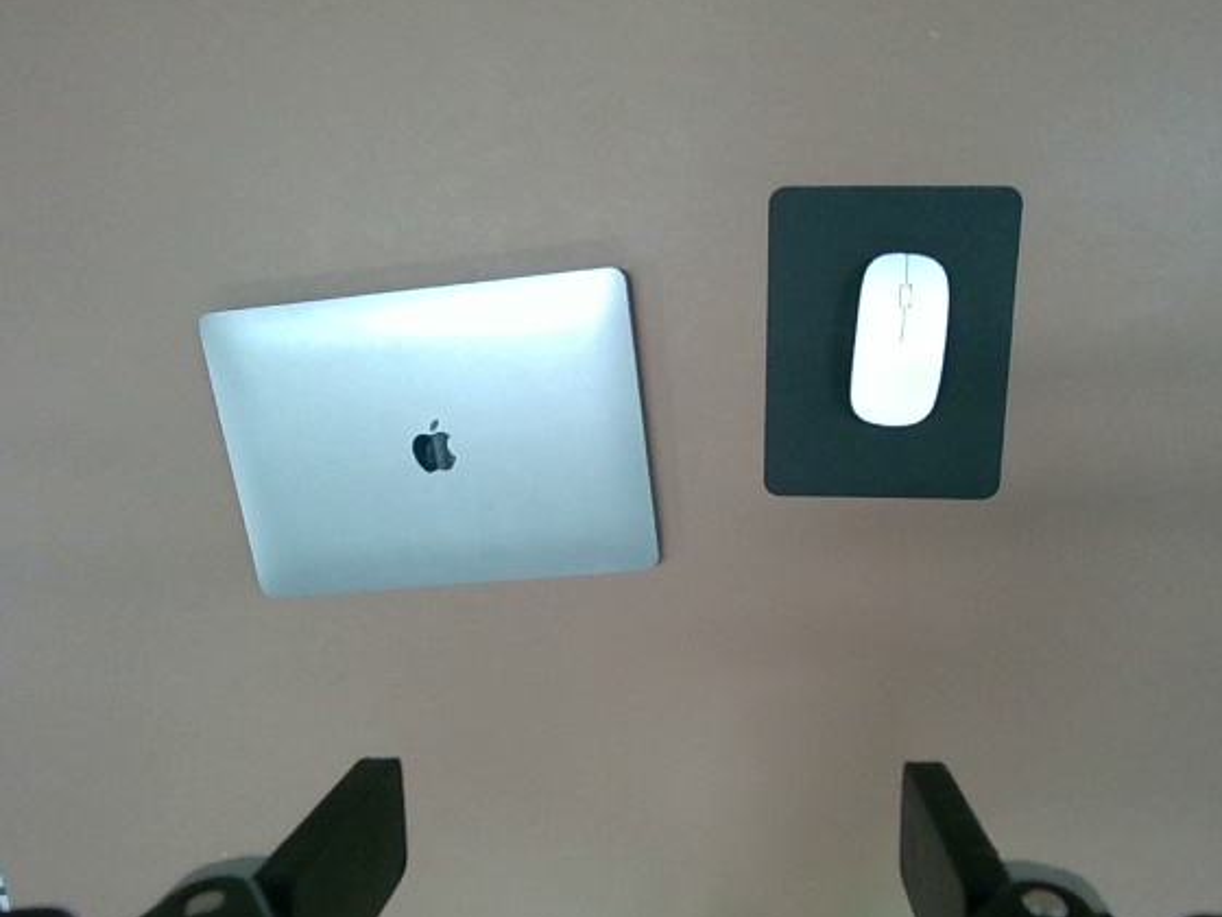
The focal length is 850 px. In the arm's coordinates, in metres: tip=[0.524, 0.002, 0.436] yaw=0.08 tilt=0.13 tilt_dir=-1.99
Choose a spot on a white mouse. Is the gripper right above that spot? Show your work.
White mouse: at (904, 300)
Spot straight below the gripper: (728, 449)
Offset right in the picture ~ 0.115 m
Offset up in the picture ~ 0.101 m
Picture right, in the arm's axes = (cos(yaw), sin(yaw)) = (cos(0.08), sin(0.08)) = (0.997, 0.080)
Picture up, in the arm's axes = (-sin(yaw), cos(yaw)) = (-0.080, 0.997)
Move = offset right * picture right + offset up * picture up = 0.115 * (0.997, 0.080) + 0.101 * (-0.080, 0.997) = (0.107, 0.110) m
New position = tip + move = (0.524, 0.002) + (0.107, 0.110) = (0.631, 0.112) m
Length of the move = sqrt(0.107**2 + 0.110**2) = 0.153 m
Lined up (within 0.02 m)? 0.153 >= 0.02, so no
